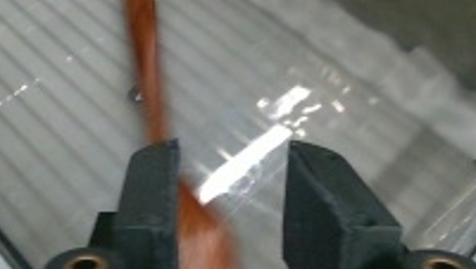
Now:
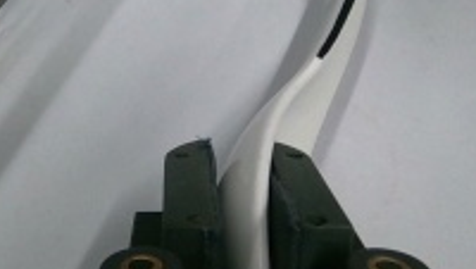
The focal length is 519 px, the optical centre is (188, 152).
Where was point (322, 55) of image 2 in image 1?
out of view
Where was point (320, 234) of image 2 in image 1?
on the gripper
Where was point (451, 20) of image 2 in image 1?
out of view
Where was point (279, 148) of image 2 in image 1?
on the gripper
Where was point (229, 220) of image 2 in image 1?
on the gripper
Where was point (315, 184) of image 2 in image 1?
on the gripper
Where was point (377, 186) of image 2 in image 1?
out of view
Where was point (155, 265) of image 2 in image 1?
on the gripper
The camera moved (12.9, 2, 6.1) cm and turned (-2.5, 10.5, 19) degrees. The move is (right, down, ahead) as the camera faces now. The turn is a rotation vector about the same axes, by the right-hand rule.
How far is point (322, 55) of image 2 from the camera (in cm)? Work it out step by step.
Match in image 1: out of view, so can't triangulate
Estimated depth ~ 13.1 cm
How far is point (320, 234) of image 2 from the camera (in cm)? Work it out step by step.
Match in image 1: it moves with the camera, so can't triangulate
Estimated depth ~ 7.2 cm
